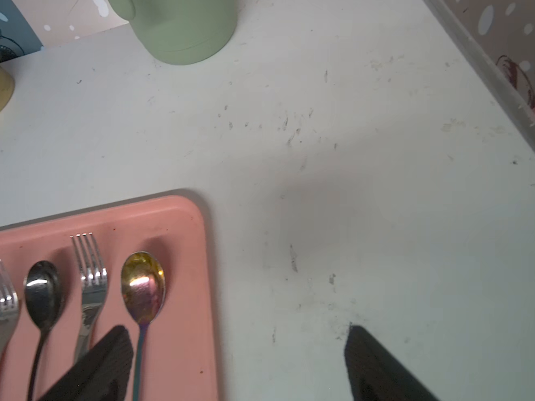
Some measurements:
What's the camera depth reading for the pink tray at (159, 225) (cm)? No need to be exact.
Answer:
26
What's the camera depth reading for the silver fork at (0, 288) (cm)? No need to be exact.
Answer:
26
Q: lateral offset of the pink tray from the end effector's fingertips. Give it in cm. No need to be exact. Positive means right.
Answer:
-8
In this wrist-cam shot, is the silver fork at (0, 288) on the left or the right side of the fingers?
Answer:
left
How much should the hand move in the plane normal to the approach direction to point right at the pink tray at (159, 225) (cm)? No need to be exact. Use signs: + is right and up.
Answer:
[-8, -6]
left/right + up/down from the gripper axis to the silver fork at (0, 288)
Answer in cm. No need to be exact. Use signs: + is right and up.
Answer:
[-23, -11]
